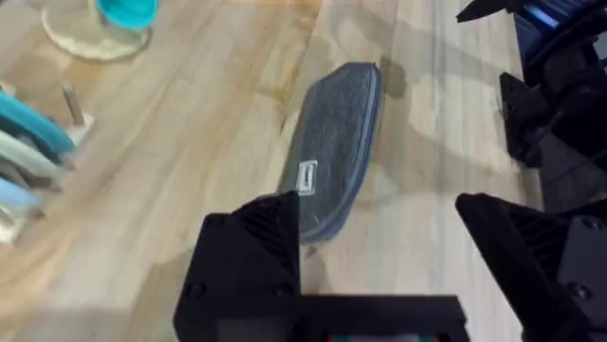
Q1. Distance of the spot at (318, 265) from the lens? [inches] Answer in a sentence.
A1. That's 14.4 inches.

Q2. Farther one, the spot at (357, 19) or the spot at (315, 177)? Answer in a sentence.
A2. I think the spot at (357, 19).

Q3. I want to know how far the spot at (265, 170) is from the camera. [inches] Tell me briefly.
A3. Around 15.3 inches.

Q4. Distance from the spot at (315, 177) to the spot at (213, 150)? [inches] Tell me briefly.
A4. approx 4.8 inches

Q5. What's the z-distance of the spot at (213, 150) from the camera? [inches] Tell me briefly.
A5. Estimated at 14.7 inches.

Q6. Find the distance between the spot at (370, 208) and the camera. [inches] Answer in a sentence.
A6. The camera is 16.6 inches from the spot at (370, 208).

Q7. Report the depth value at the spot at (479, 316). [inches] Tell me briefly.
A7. Estimated at 16.5 inches.

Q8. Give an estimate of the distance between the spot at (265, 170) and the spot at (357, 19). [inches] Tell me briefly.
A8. Straight line: 13.5 inches.

